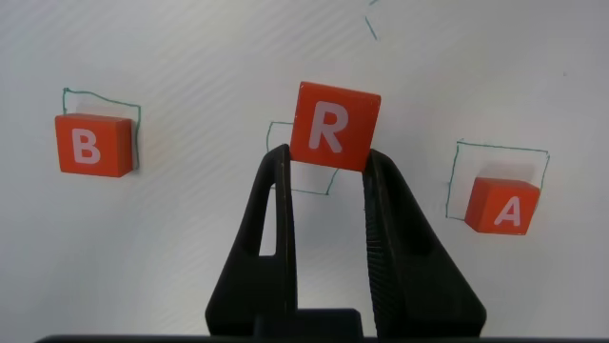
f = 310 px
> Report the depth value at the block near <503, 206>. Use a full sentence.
The block near <503, 206> appears at a camera distance of 17cm.
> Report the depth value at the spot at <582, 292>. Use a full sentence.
The spot at <582, 292> appears at a camera distance of 21cm.
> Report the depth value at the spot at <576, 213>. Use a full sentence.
The spot at <576, 213> appears at a camera distance of 19cm.
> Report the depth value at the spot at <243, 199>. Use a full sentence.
The spot at <243, 199> appears at a camera distance of 18cm.
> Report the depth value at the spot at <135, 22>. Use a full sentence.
The spot at <135, 22> appears at a camera distance of 15cm.
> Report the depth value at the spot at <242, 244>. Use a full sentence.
The spot at <242, 244> appears at a camera distance of 8cm.
